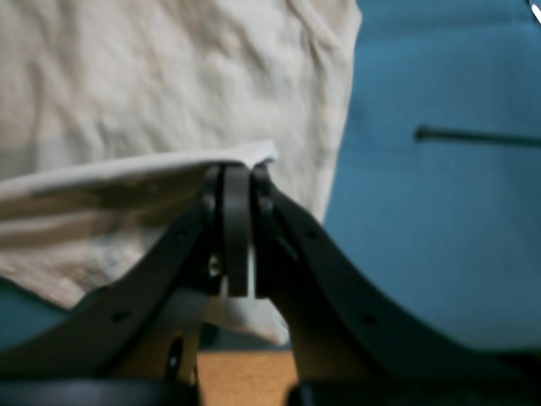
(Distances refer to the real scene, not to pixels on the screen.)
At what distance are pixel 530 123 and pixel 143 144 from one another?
208 millimetres

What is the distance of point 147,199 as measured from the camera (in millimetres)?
144

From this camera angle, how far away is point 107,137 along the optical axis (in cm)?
16.0

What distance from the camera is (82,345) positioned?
0.048 m

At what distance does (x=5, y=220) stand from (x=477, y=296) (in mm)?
248

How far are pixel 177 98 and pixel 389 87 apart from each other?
11.8 centimetres

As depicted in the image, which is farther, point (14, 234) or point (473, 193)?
point (473, 193)

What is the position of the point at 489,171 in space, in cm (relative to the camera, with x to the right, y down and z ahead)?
(11.8, -1.7, 17.7)

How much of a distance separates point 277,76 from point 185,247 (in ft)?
0.417

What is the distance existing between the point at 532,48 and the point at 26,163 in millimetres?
287

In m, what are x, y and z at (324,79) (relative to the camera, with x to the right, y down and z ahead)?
(0.029, -0.067, 0.172)

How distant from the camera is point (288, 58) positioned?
172 millimetres

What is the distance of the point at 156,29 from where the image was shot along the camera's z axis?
178 mm

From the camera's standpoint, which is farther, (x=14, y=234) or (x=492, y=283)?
(x=492, y=283)

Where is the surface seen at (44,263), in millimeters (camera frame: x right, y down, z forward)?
(-116, 31, 149)

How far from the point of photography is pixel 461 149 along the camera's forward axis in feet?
0.582

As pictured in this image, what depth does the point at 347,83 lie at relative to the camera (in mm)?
174

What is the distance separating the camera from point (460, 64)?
17.9cm

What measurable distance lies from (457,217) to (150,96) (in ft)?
0.590

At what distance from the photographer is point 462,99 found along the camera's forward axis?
7.01 inches
